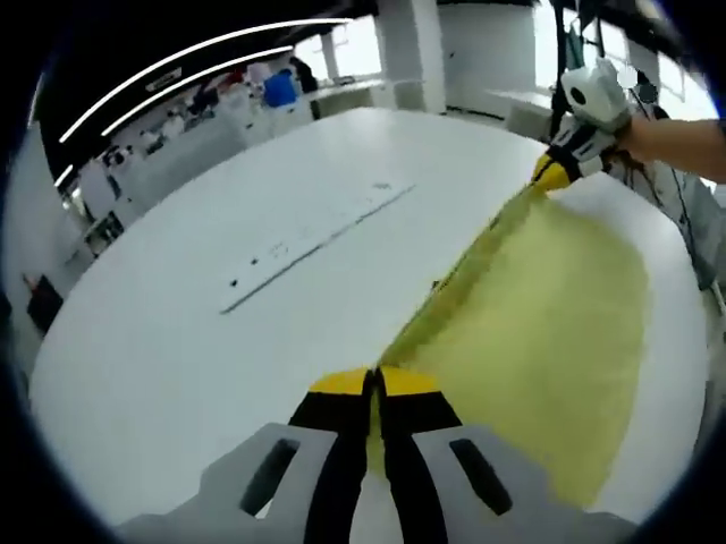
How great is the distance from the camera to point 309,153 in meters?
0.48

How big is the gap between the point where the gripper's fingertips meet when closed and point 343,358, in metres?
0.05

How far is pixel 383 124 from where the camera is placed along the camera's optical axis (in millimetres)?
578

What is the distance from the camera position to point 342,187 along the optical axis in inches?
13.40

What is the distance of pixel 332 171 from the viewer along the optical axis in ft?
1.27

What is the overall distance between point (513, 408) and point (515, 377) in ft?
0.07

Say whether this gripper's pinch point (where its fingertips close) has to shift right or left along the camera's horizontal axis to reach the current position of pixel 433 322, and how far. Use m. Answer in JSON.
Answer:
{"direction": "right", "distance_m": 0.048}

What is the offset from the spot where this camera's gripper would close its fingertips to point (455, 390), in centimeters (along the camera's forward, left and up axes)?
(1.1, -5.7, -2.9)

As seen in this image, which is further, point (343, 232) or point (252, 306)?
point (343, 232)

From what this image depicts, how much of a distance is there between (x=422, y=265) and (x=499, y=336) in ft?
0.32

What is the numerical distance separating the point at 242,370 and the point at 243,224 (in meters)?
0.23

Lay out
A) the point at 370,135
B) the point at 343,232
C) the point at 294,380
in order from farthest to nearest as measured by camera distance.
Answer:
the point at 370,135 > the point at 343,232 > the point at 294,380

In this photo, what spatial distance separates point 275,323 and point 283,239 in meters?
0.12

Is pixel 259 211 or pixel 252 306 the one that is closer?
pixel 252 306

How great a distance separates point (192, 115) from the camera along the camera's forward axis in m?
3.18

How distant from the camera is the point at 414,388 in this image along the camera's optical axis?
87 mm

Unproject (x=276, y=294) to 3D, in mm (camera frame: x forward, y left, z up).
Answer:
(221, 93, -25)

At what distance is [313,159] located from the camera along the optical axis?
0.45 m

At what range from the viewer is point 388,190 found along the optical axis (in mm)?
316

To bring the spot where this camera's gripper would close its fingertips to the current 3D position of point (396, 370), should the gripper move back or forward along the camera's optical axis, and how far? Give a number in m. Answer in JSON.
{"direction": "back", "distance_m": 0.022}

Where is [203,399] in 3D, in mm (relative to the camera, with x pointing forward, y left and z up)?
(147, 145, -113)

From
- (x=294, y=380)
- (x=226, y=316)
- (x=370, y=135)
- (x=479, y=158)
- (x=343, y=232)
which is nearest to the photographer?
(x=294, y=380)

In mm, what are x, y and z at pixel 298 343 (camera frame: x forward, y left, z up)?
(181, 59, -61)

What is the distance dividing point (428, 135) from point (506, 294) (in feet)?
1.44

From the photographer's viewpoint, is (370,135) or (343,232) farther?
(370,135)

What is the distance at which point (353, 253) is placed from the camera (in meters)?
0.24

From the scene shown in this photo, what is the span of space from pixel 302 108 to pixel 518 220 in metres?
2.27
